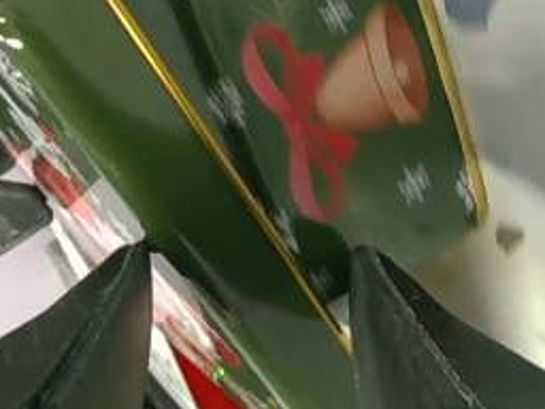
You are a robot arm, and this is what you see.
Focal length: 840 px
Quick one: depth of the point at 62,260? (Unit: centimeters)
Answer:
87.5
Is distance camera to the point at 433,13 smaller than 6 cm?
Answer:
no
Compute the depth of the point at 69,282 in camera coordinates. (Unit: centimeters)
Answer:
88.6
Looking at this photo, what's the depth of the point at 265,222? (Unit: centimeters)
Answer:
14.2
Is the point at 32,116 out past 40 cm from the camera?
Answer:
no
